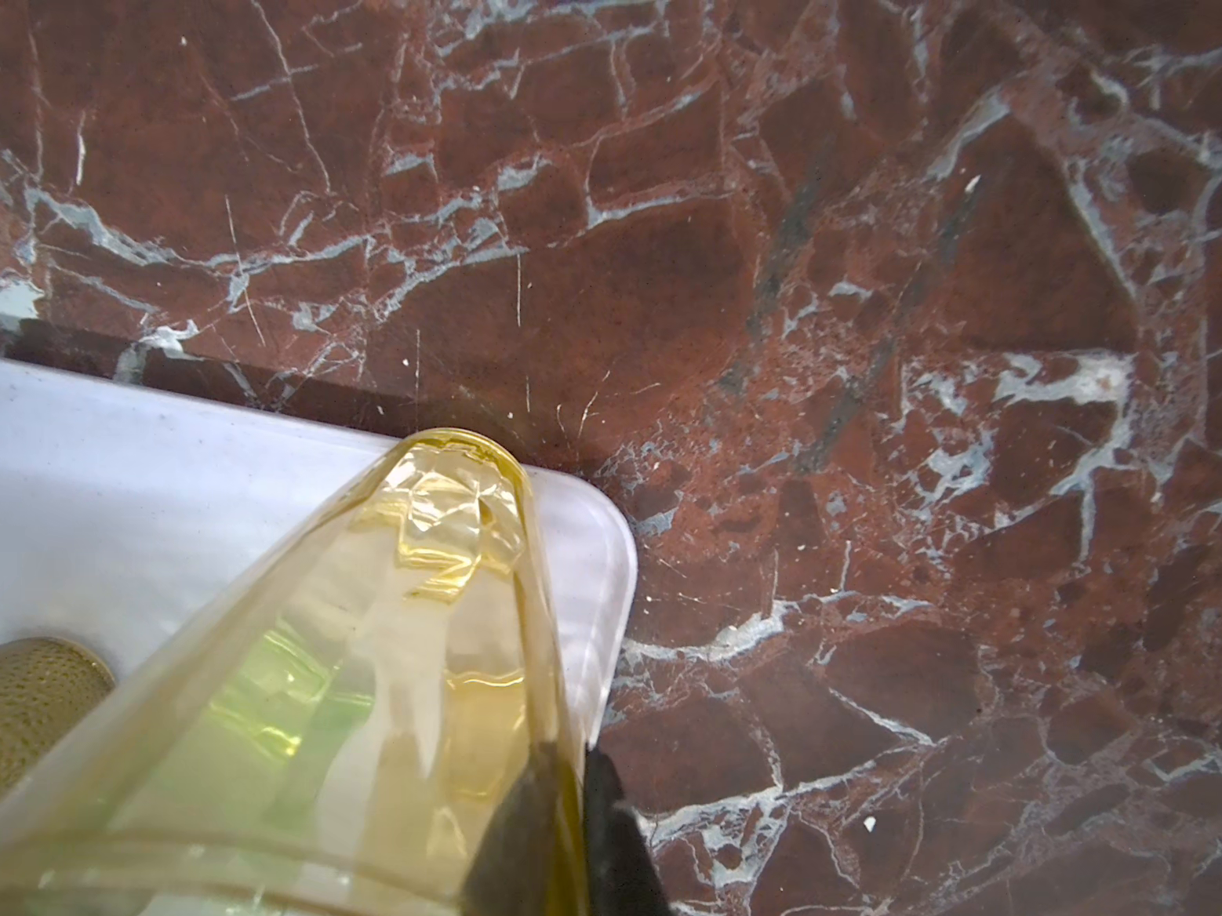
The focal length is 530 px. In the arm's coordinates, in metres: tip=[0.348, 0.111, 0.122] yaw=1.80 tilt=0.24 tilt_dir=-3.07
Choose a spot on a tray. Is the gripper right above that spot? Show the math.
Tray: at (41, 501)
Going straight down, the gripper lands at: (552, 549)
Error right in the image ≈ -0.186 m
Error up in the image ≈ 0.018 m
Image right, in the arm's axes = (cos(yaw), sin(yaw)) = (cos(1.80), sin(1.80)) = (-0.227, 0.974)
Image up, in the arm's axes = (-sin(yaw), cos(yaw)) = (-0.974, -0.227)
Move = error right × image right + error up × image up = -0.186 × (-0.227, 0.974) + 0.018 × (-0.974, -0.227) = (0.025, -0.185) m
New position = tip + move = (0.348, 0.111) + (0.025, -0.185) = (0.373, -0.074) m
Distance to move = √(0.025² + (-0.185)²) = 0.187 m
Lined up (within 0.02 m)? 0.187 ≥ 0.02, so no
